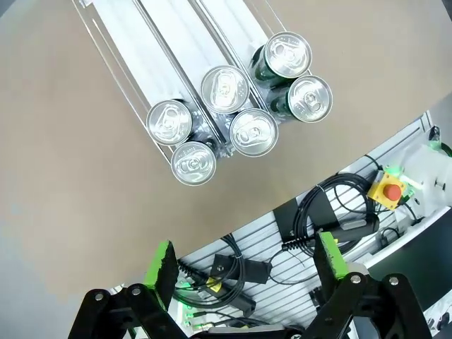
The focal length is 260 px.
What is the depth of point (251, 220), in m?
0.44
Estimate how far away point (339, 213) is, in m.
0.60
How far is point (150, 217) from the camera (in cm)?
43.7
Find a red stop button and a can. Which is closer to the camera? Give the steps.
Red stop button: at (391, 191), depth ≈ 48.5 cm
Can: at (224, 86), depth ≈ 25.3 cm
Depths: 25.3 < 48.5
Answer: can
